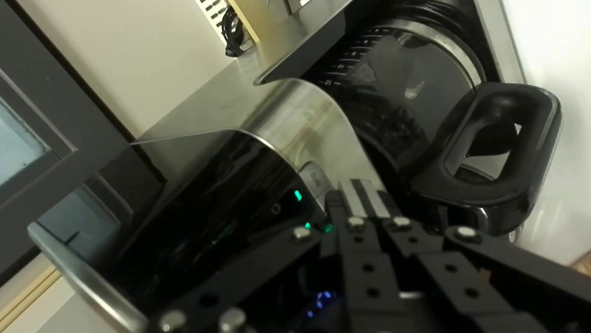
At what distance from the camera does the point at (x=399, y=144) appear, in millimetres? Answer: The point at (x=399, y=144) sits about 276 millimetres away.
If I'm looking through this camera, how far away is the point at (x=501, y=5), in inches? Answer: 13.4 inches from the camera.
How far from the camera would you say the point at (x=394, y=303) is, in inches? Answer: That's 3.3 inches.
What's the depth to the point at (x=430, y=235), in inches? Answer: I'd estimate 4.9 inches.
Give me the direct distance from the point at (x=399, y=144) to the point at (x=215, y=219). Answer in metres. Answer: Roughly 0.163 metres in a straight line.
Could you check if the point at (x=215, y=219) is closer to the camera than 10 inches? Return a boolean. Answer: True
